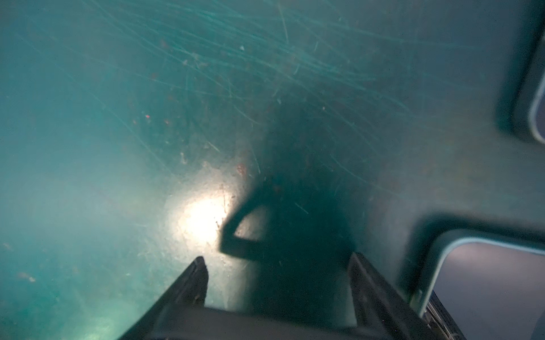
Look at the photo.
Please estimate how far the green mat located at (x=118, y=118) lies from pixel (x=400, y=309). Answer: ~5.6 in
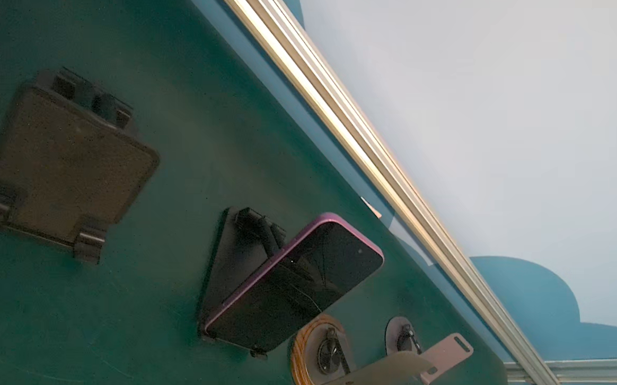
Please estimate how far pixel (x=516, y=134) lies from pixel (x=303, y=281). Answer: ~12.0 in
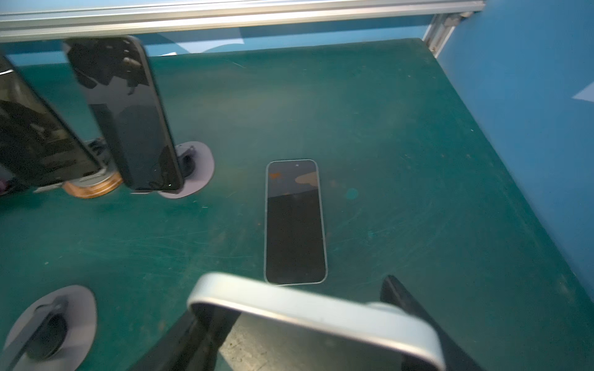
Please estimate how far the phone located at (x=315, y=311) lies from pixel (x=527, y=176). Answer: ~16.5 in
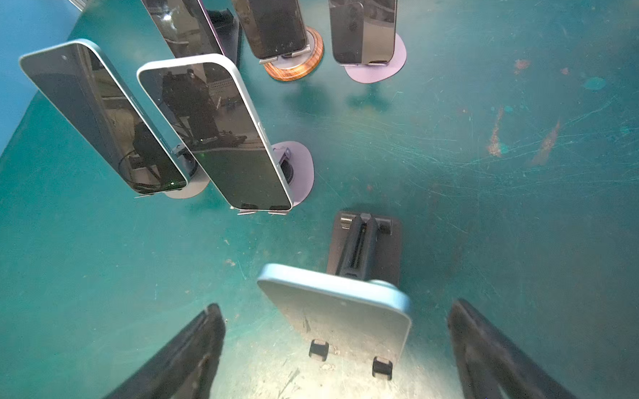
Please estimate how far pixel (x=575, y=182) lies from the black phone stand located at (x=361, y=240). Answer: ~8.2 in
